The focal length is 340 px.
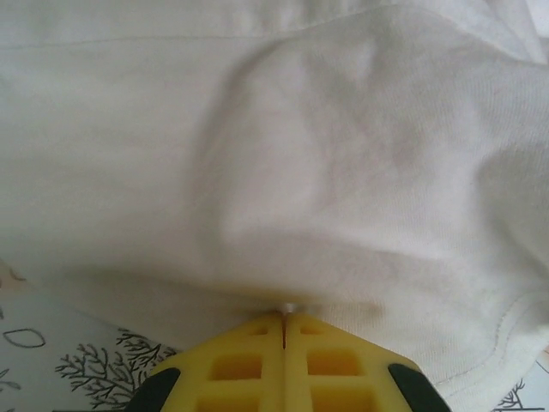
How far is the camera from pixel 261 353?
2.74 inches

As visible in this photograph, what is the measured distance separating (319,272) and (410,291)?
1.26 inches

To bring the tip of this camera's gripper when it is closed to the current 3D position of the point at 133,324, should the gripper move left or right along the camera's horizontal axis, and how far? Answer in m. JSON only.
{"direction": "left", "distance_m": 0.040}

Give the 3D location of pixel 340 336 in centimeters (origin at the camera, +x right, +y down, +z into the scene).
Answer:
(1.4, 2.9, 7.5)

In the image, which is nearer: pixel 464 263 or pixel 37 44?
pixel 37 44

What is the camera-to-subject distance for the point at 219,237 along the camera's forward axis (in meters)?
0.10

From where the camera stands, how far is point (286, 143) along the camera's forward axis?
0.10m

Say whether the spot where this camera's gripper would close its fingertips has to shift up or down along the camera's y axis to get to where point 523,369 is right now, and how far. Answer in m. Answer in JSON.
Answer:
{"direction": "down", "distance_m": 0.022}

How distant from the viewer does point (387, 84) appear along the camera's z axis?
0.11 metres

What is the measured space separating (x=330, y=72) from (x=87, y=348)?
0.11 meters

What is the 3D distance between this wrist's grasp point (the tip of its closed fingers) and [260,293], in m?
0.01

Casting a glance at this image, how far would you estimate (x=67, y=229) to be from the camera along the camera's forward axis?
0.284 feet

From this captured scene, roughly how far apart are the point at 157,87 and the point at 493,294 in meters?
0.13

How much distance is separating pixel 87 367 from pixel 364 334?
0.256ft

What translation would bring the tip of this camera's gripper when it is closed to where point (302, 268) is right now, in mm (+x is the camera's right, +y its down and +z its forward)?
(6, -16, 7)

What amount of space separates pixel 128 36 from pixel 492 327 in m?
0.15

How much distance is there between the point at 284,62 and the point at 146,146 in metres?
0.05

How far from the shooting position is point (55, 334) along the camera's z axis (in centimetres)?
8.4

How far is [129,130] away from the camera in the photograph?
9.3cm

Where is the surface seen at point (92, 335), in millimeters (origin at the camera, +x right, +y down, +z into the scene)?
(-48, 33, 86)

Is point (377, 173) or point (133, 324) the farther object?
point (377, 173)

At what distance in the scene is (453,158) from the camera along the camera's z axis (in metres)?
0.12

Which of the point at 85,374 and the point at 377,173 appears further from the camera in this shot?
the point at 377,173

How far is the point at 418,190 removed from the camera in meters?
0.11

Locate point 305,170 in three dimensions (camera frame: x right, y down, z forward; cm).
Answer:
(0.9, -1.1, 10.3)
